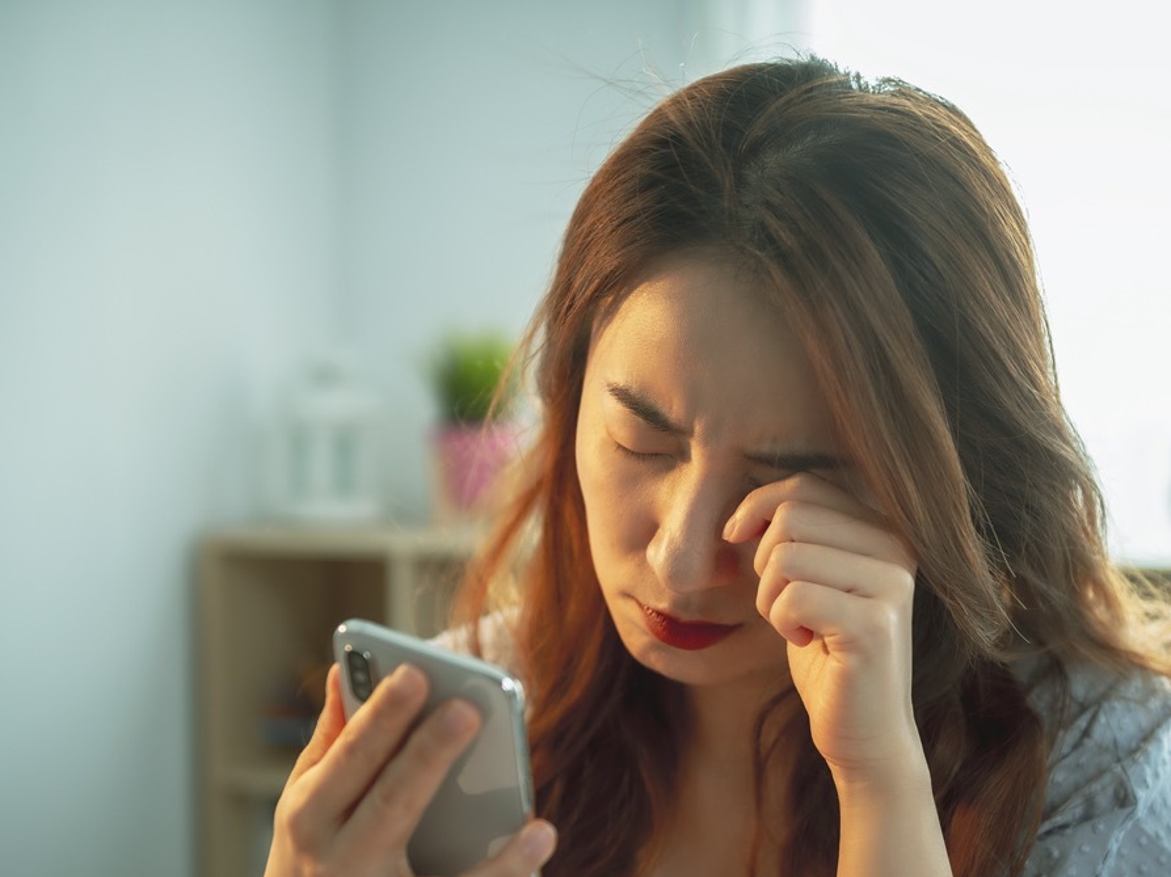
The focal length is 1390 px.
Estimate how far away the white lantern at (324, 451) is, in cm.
274.2
